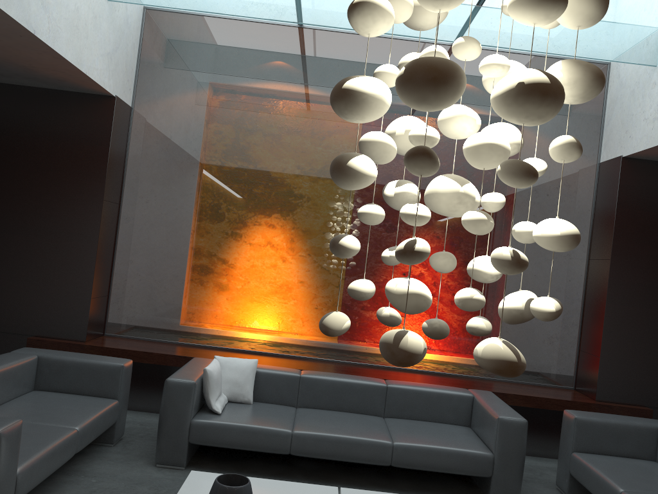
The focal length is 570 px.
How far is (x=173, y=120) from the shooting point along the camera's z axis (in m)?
6.02

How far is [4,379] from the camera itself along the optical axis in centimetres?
403

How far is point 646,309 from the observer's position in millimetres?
5556

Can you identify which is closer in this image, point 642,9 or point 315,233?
point 642,9

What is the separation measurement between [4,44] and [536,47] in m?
4.42

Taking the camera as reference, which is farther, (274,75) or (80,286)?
(274,75)

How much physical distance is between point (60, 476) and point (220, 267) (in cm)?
260

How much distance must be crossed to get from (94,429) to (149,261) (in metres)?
2.30

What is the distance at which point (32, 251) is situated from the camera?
5.50m

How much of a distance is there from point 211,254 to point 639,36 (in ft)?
15.0

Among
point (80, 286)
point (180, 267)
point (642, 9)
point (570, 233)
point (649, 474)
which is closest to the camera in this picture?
point (570, 233)

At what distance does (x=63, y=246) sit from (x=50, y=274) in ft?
0.99

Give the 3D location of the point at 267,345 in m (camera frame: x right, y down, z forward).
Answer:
(-0.65, 1.03, 5.99)

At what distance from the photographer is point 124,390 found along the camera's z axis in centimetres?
456

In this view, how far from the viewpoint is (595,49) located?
515cm

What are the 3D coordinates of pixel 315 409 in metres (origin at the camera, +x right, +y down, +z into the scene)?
(-0.12, 1.39, 4.87)

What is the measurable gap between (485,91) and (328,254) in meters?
2.41

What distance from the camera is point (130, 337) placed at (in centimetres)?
597

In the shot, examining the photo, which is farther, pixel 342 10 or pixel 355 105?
pixel 342 10

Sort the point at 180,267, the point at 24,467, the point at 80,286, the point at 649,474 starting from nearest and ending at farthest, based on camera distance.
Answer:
the point at 24,467 < the point at 649,474 < the point at 80,286 < the point at 180,267

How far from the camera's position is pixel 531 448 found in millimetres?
5533

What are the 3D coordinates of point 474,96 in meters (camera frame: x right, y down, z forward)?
(1.55, -1.60, 6.06)

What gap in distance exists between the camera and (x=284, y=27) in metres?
6.05
